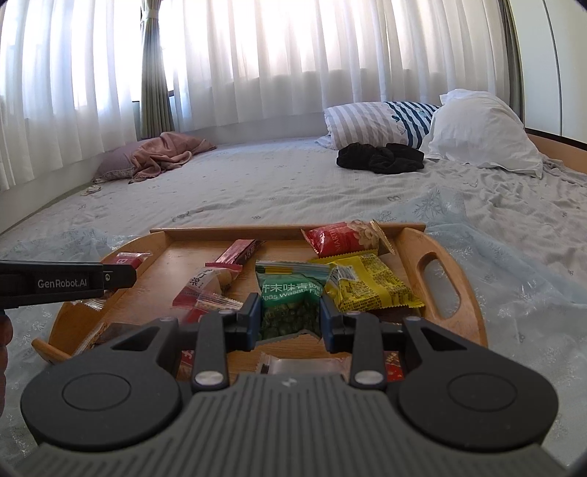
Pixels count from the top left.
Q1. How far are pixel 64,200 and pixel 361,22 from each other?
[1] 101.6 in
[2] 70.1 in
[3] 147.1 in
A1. 2

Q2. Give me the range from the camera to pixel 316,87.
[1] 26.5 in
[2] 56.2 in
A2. 2

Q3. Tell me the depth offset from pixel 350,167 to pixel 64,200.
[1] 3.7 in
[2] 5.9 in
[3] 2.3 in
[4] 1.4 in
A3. 2

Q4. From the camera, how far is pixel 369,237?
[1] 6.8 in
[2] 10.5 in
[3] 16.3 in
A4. 2

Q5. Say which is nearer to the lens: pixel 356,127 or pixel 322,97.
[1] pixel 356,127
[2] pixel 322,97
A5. 1

